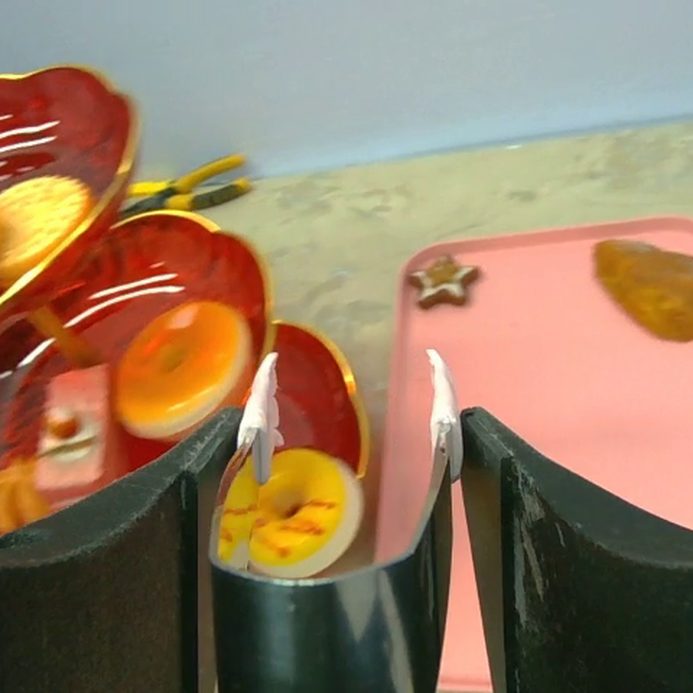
Q1. In millimetres, what are the coordinates of the yellow doughnut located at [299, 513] in a camera-aligned frame (x right, y down, z forward) whose origin is the gripper's fingertip point?
A1. (-28, 62, 162)

Q2. How is the orange pastry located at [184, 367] positioned relative to the gripper's fingertips? Answer with x, y, z in millimetres, where the camera axes are x right, y down, z forward.
A2. (-76, -10, 129)

